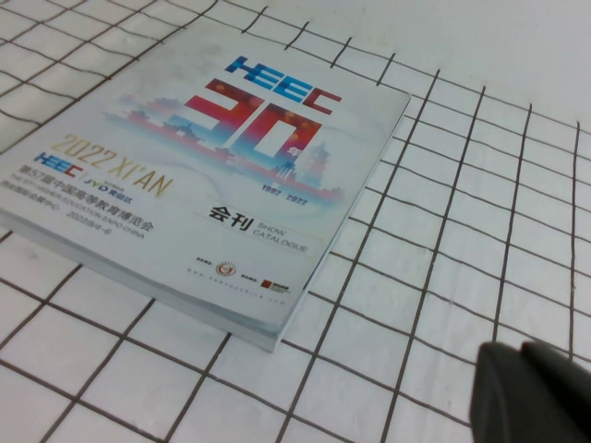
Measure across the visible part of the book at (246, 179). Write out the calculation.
Physical span ≈ 20.8 cm
Edges: (80, 101), (343, 226)
Apparent span = √((343 − 80)² + (226 − 101)²) = 291 px
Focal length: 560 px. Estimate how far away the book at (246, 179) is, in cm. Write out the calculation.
Distance = focal length × physical span ÷ apparent span = 560 × 20.8 ÷ 291 = 40.0 cm
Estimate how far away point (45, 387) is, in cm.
27.0
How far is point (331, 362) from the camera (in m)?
0.308
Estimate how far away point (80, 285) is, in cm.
31.1
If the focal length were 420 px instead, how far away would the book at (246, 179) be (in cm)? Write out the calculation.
Distance = focal length × physical span ÷ apparent span = 420 × 20.8 ÷ 291 = 30.0 cm
